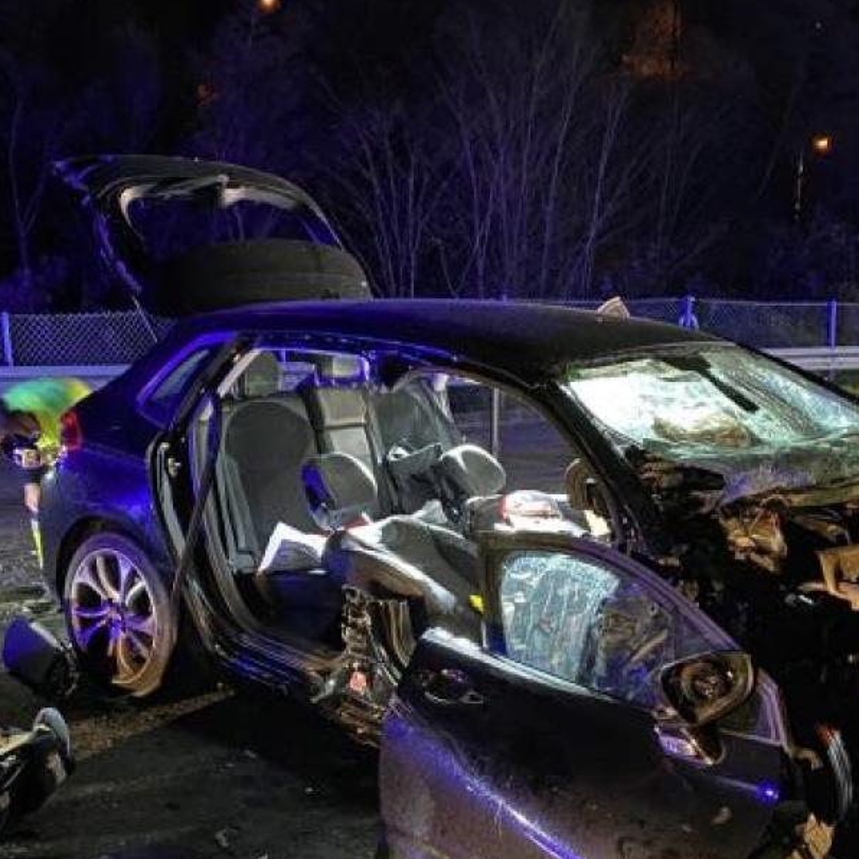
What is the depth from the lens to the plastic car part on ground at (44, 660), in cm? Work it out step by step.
Edges: (3, 632), (78, 688)
True size across the line of sight ≈ 34.7 cm
Size in pixels = √((78 - 3)² + (688 - 632)²) = 94 px
Focal length ≈ 1240 px
Distance from the camera = focal length × true size / size in pixels = 1240 × 34.7 / 94 = 457.7 cm
